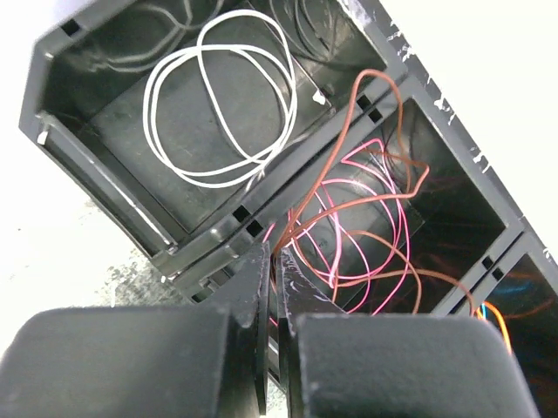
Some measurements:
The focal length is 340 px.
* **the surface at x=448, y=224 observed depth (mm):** 252
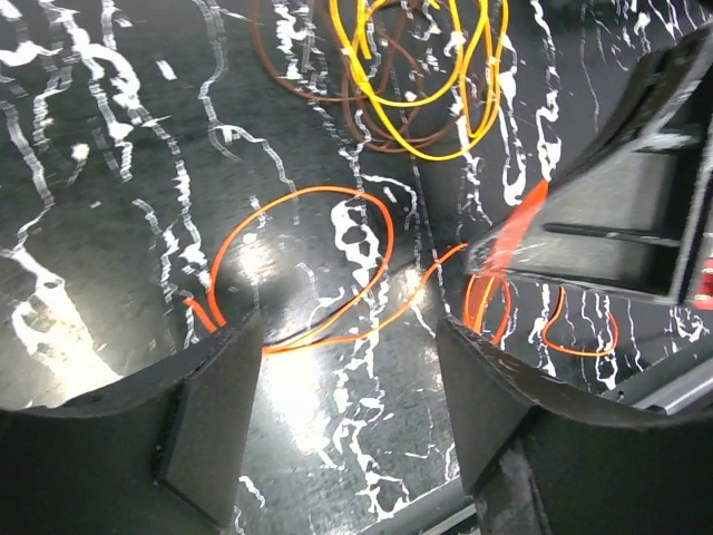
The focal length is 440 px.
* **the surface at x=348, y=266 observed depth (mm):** 264
